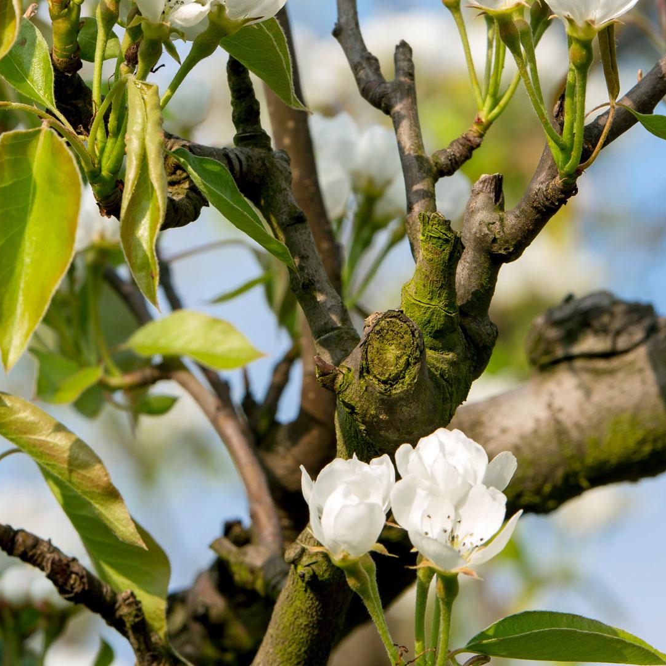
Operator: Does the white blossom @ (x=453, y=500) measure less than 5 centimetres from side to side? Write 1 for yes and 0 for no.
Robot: 1
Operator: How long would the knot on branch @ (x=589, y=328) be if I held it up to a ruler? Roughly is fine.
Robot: 5 centimetres
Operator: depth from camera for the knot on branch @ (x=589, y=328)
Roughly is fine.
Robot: 55 centimetres
